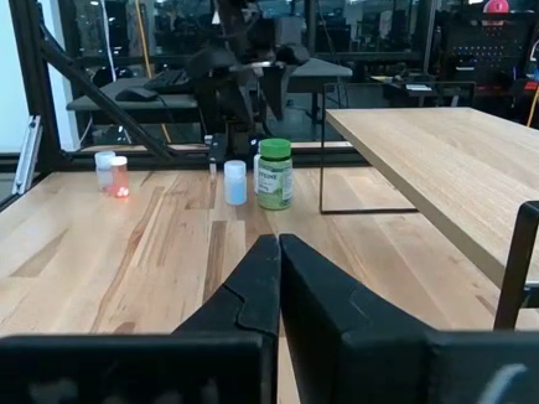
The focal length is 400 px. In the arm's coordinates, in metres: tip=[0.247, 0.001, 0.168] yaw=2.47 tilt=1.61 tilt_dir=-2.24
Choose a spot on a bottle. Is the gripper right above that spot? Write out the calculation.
Bottle: pixel (276, 148)
Spot straight below the gripper: below the picture
Offset right in the picture ≈ 0.032 m
Offset up in the picture ≈ 0.440 m
Picture right, in the arm's axes = (cos(yaw), sin(yaw)) = (cos(2.47), sin(2.47)) = (-0.783, 0.622)
Picture up, in the arm's axes = (-sin(yaw), cos(yaw)) = (-0.622, -0.783)
Move = offset right × picture right + offset up × picture up = 0.032 × (-0.783, 0.622) + 0.440 × (-0.622, -0.783) = (-0.299, -0.325) m
New position = tip + move = (0.247, 0.001) + (-0.299, -0.325) = (-0.052, -0.324) m
Distance to move = √((-0.299)² + (-0.325)²) = 0.442 m
Lined up (within 0.02 m)? 0.442 ≥ 0.02, so no
